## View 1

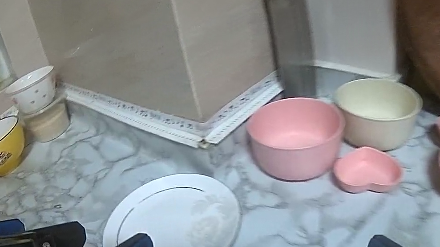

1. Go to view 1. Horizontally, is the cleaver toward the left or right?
Right.
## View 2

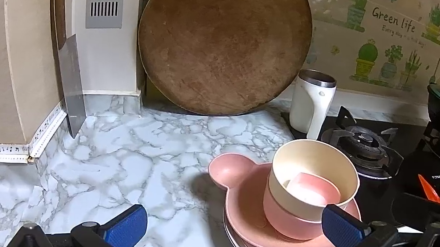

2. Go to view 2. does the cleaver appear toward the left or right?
Left.
